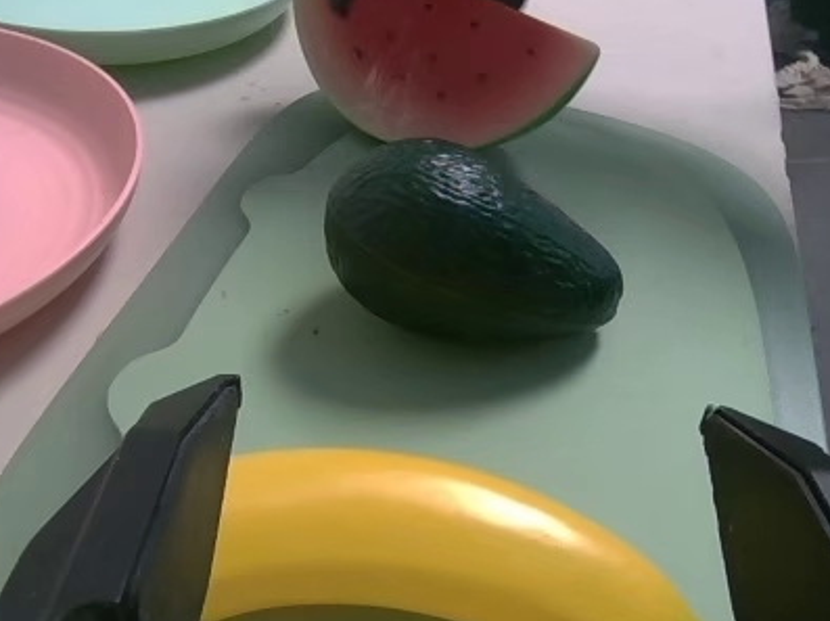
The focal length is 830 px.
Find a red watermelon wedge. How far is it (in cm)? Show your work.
Pixel: (429, 59)
Edge pixels: (293, 3), (546, 118)
Size in pixels = sqrt((546 - 293)^2 + (118 - 3)^2) = 278 px
Real size ≈ 11.0 cm
Depth = focal length * real size / size in pixels = 830 * 11.0 / 278 = 32.8 cm
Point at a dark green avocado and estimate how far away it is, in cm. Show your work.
Pixel: (442, 243)
Edge pixels: (474, 151), (474, 339)
Size in pixels = 339 - 151 = 188 px
Real size ≈ 5.5 cm
Depth = focal length * real size / size in pixels = 830 * 5.5 / 188 = 24.3 cm
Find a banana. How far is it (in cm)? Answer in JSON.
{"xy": [377, 530], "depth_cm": 18.1}
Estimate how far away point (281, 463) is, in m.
0.190
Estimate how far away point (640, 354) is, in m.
0.271
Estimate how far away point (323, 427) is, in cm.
23.8
